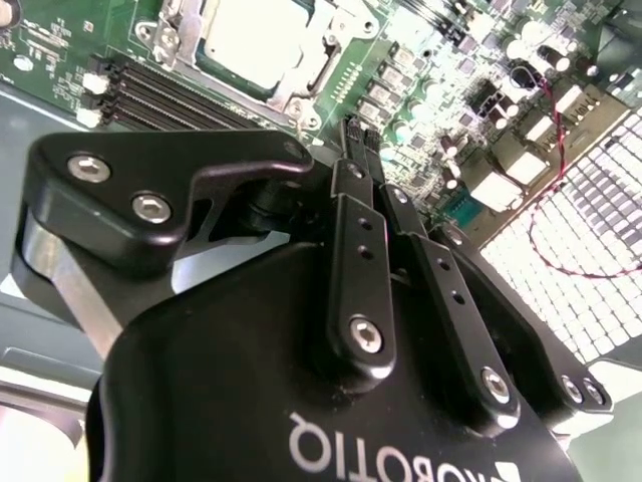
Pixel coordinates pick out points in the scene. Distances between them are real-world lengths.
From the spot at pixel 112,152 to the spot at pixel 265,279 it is 4.2 centimetres.
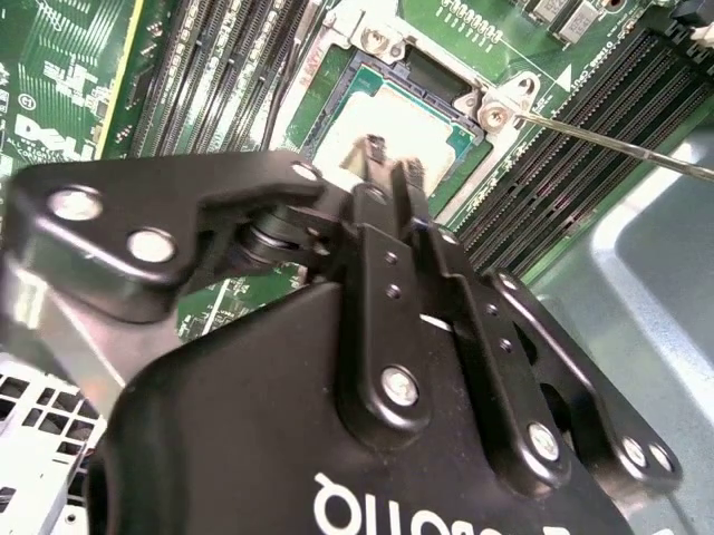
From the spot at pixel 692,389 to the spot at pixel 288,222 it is 12.4 centimetres.
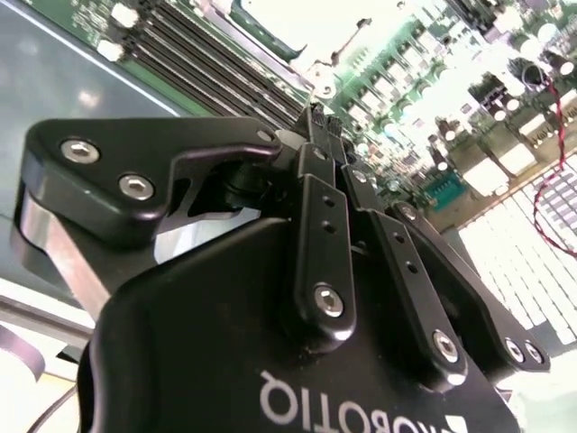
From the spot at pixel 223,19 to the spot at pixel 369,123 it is 10.2 centimetres.
